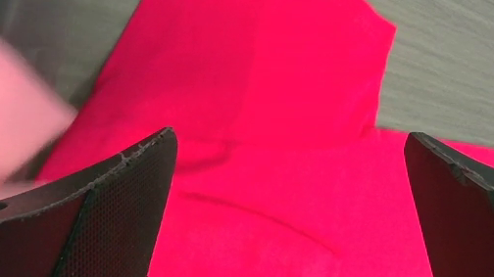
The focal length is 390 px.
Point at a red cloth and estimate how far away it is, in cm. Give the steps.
Position in the image: (248, 49)
Endpoints: (64, 135), (379, 85)
Size in pixels = sqrt((379 - 64)^2 + (135 - 85)^2) = 319 px
Real size: about 23.4 cm
Depth = focal length * real size / size in pixels = 390 * 23.4 / 319 = 28.6 cm
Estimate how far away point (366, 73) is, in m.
0.33
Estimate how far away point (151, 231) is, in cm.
12.1
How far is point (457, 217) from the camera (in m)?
0.10
